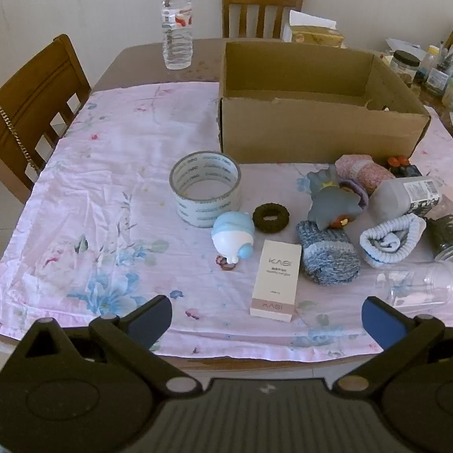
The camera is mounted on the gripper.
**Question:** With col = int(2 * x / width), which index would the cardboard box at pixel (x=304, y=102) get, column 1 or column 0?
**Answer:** column 1

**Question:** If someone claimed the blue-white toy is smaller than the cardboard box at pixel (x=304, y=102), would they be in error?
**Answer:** no

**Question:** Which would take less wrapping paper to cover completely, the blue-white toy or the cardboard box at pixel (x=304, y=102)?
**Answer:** the blue-white toy

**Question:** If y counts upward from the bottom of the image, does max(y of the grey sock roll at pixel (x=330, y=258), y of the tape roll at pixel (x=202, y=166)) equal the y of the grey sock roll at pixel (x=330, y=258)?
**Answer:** no

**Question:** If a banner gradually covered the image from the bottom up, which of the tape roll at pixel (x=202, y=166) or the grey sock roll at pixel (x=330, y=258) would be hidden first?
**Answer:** the grey sock roll

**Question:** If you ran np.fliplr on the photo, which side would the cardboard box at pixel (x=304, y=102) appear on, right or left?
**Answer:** left

